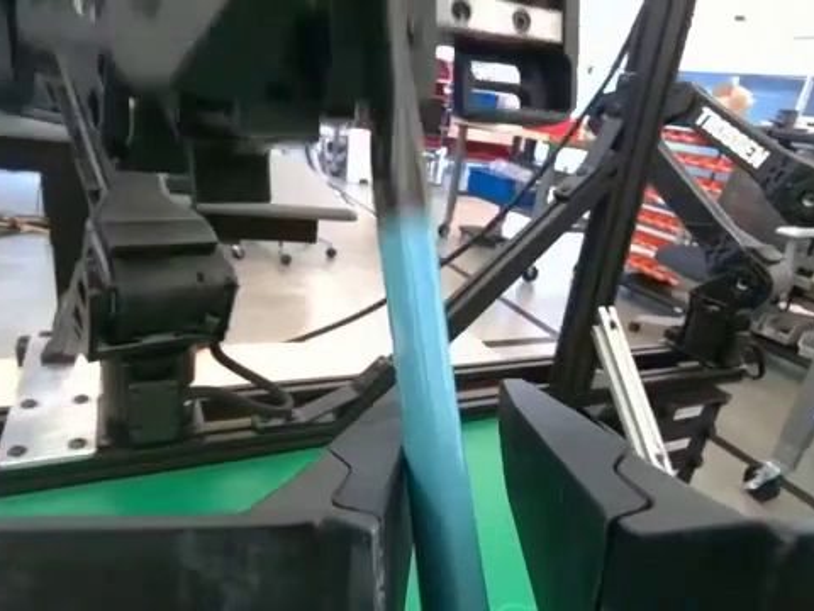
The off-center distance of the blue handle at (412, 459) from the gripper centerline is 1.1cm to the left.
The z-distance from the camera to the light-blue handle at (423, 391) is 7.7cm.
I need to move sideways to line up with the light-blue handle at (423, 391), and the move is 0.9cm to the left.
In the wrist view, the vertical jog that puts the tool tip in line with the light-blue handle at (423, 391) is 1.8cm up.
